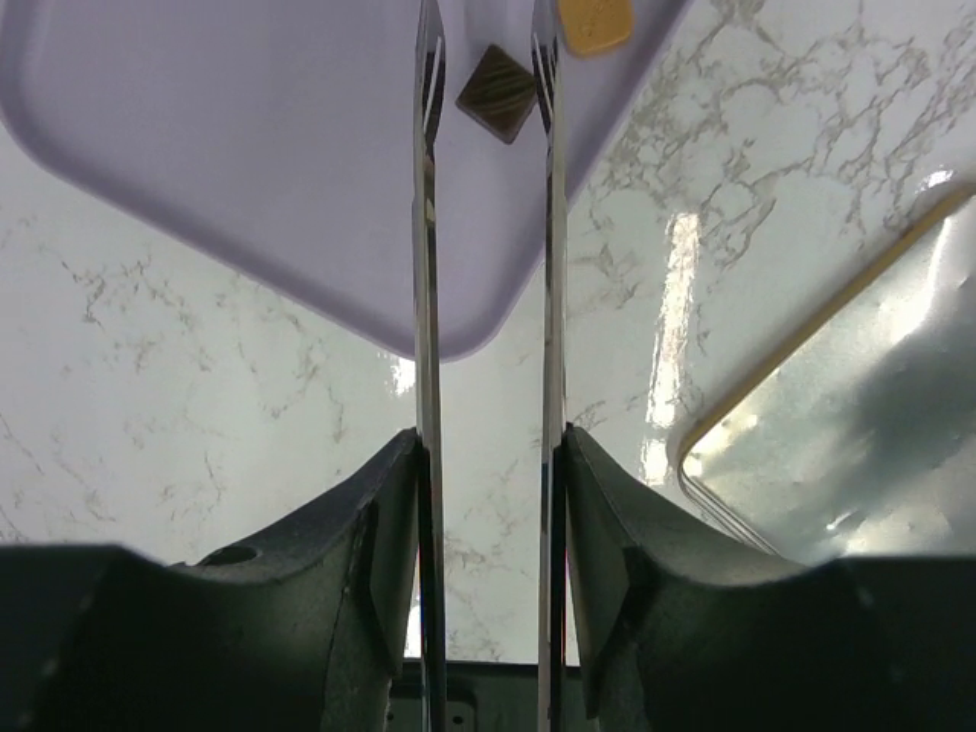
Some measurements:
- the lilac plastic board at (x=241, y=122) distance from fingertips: 18.0 centimeters
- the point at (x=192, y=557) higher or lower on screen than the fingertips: lower
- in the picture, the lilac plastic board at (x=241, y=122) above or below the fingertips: above
